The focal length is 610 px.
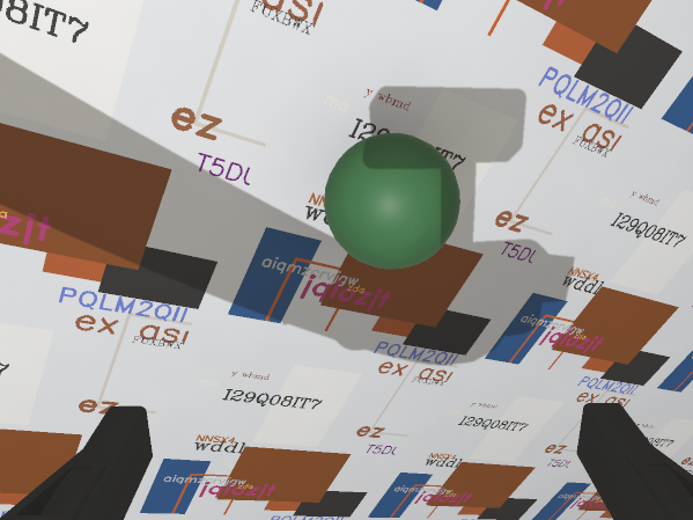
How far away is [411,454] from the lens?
0.423 m

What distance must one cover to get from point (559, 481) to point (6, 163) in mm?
465

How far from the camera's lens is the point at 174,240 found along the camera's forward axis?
0.271m

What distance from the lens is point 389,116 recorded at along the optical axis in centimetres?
26.3

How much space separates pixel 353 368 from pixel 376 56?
18.2 centimetres

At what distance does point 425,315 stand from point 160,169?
168 mm

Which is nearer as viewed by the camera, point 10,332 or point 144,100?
point 144,100

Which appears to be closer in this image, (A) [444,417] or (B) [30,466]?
(B) [30,466]

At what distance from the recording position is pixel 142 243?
268mm

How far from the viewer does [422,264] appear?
1.049 ft

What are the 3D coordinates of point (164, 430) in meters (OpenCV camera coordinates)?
(-0.103, 0.096, 0.343)

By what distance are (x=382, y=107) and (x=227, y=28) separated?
72mm

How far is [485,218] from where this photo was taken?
312mm

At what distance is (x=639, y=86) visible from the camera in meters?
0.289

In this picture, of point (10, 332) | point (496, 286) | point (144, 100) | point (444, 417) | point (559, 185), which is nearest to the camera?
point (144, 100)

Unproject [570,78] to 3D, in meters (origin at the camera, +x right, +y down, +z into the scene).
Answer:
(0.102, -0.083, 0.276)

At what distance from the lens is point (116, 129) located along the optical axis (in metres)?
0.235
